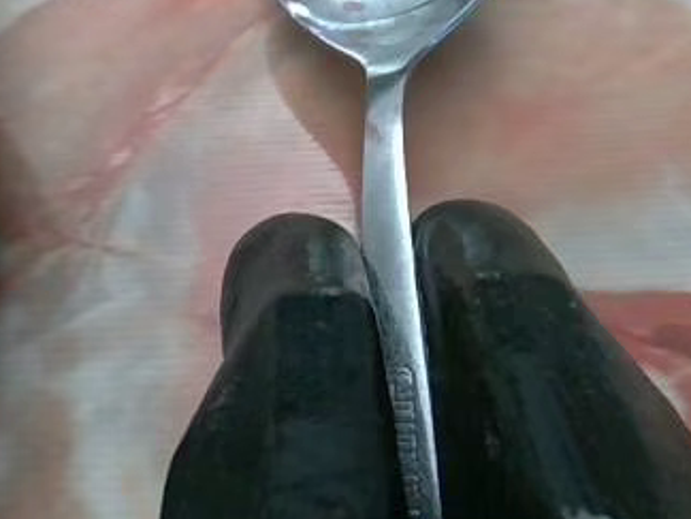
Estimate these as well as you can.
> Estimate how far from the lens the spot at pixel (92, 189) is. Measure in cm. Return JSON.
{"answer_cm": 12}
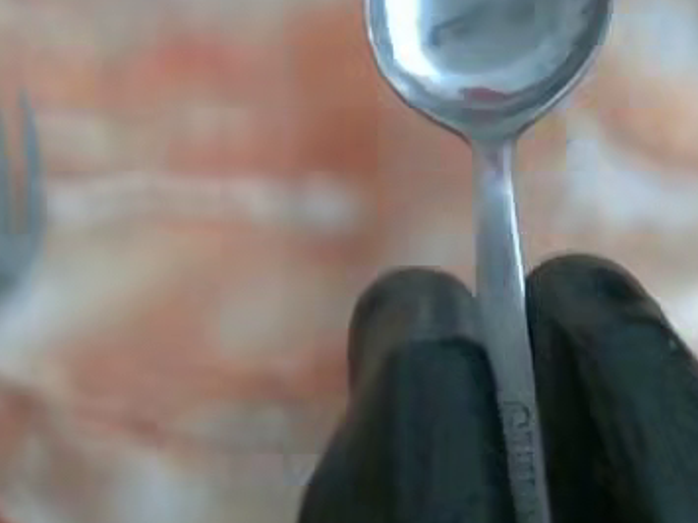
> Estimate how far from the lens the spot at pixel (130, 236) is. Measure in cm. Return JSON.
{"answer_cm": 17}
